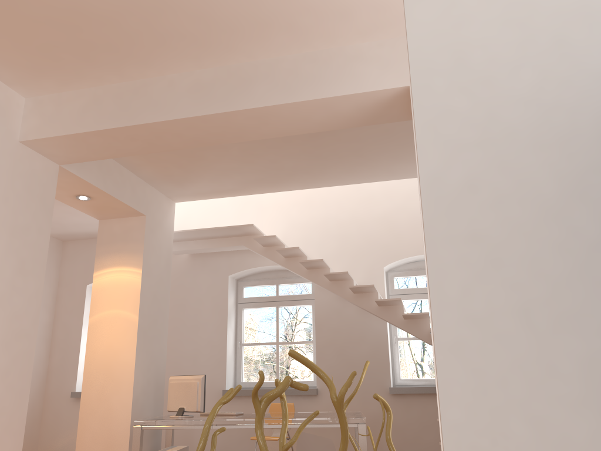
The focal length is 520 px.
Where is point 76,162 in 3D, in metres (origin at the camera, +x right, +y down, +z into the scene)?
(-2.02, -0.56, 4.69)

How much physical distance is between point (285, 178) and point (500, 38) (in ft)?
17.6

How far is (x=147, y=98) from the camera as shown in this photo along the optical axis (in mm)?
4069

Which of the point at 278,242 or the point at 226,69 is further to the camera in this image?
the point at 278,242

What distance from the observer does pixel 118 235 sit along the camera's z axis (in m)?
6.17

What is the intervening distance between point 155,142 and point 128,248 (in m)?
2.15

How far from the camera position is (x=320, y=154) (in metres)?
5.55

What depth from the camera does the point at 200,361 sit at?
7491 millimetres

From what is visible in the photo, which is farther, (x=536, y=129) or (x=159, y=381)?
(x=159, y=381)

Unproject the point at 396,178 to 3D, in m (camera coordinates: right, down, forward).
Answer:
(1.15, -0.56, 6.23)

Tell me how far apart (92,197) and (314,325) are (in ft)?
11.9

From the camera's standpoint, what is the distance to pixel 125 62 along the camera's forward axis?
12.9ft

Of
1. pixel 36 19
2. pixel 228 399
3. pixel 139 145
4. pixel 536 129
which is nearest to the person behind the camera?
pixel 536 129

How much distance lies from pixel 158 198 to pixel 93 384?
2.27 m

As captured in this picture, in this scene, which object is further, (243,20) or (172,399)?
(172,399)

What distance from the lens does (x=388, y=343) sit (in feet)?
22.8

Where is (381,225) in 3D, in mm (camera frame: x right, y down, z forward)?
(1150, 4, 7415)

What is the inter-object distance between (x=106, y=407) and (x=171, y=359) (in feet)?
6.64

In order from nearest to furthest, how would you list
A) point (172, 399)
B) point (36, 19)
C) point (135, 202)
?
point (36, 19) → point (172, 399) → point (135, 202)

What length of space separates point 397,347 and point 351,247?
5.00 feet

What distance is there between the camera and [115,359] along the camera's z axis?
18.8 feet

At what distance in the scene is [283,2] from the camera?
3.34 m

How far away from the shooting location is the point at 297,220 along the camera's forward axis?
775 centimetres
